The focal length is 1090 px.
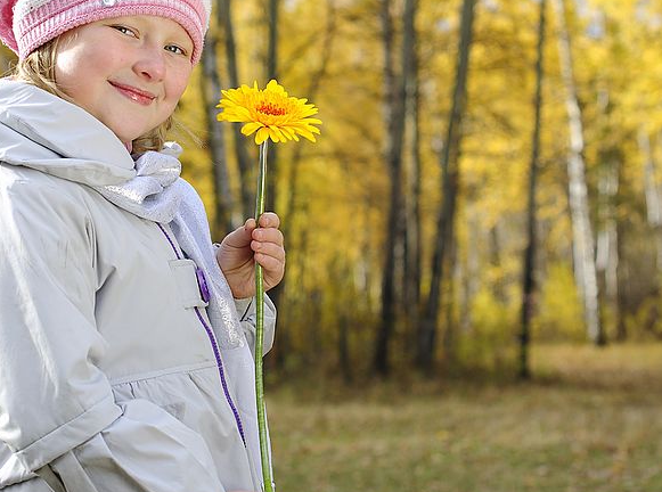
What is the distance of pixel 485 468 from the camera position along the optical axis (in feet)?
21.9

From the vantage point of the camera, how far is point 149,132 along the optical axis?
1.75 metres

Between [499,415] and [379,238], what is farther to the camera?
[379,238]

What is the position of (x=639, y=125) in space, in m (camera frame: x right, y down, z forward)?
(5.66, -2.21, 20.05)

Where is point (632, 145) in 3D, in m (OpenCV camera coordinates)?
(5.82, -1.95, 21.09)

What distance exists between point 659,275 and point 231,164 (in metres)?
8.97

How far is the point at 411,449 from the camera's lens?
24.2ft

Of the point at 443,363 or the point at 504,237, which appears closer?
the point at 443,363

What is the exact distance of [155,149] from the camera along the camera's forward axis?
1.78 metres

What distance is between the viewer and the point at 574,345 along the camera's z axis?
17971 mm

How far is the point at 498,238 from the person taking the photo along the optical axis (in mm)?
31845

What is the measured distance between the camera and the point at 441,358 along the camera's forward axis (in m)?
11.7

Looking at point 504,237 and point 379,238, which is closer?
point 379,238

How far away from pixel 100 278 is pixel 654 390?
1072 cm

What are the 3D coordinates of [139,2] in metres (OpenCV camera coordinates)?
(-0.28, -0.36, 1.57)

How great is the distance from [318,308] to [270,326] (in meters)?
9.09

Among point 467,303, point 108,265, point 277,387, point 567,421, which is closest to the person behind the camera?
point 108,265

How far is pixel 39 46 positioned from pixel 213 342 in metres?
0.51

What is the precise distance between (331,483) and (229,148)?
10.6 meters

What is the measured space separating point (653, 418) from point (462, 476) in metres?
2.84

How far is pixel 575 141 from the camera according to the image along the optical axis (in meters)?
16.4

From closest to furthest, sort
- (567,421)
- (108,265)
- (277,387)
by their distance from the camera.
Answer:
(108,265)
(567,421)
(277,387)

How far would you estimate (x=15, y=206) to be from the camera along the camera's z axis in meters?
1.35
